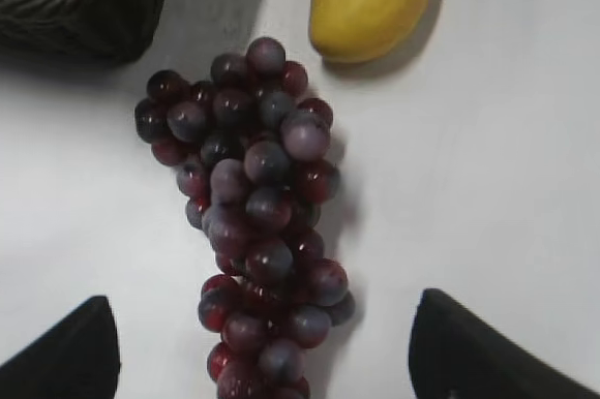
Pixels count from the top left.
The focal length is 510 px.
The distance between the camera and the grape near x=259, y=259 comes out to 19.5 centimeters.
